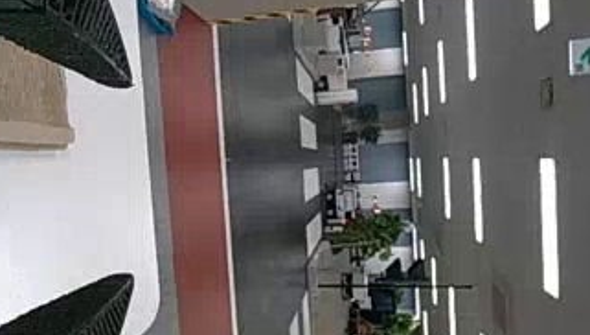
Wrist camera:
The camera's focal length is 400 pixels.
[INFO] 3D distance between the spot at pixel (392, 118) and the spot at pixel (385, 232): 3.92 m
[INFO] the spot at pixel (392, 118) behind the spot at pixel (385, 232) (depth): 2.53 m
[INFO] 3D distance between the spot at pixel (568, 311) and the spot at pixel (212, 8): 3.73 m
[INFO] distance between the spot at pixel (502, 203) and the spot at pixel (510, 328): 1.53 m
[INFO] the spot at pixel (261, 197) vs the spot at pixel (502, 203) farther: the spot at pixel (502, 203)
